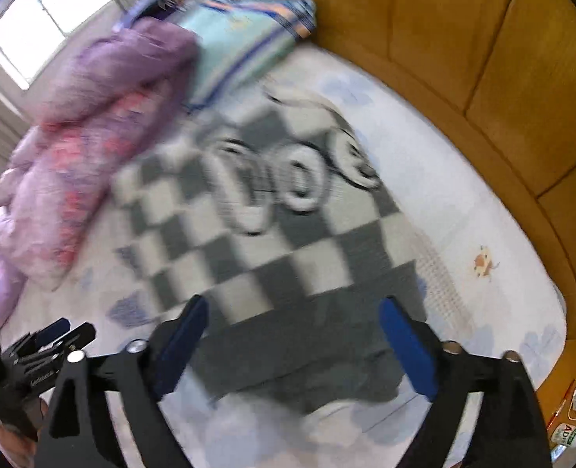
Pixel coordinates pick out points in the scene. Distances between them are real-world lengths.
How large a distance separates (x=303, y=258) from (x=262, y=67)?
1.655ft

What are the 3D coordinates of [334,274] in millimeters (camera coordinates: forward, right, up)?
(245, 48, -42)

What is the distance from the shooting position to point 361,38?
354 mm

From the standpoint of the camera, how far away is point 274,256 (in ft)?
0.83

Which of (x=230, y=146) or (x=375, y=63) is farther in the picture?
(x=375, y=63)

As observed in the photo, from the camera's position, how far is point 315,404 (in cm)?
27.5

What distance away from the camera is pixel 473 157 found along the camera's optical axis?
12.04 inches

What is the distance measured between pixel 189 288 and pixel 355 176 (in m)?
0.23

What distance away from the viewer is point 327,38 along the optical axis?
0.44 m

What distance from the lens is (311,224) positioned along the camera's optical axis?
249 millimetres

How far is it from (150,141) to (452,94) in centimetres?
65.9

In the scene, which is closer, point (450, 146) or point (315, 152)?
point (315, 152)

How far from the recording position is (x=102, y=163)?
0.41m

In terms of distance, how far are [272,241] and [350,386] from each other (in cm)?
22.0

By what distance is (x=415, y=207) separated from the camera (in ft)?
1.08

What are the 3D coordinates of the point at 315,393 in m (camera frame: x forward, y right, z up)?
(0.276, 0.037, -0.218)
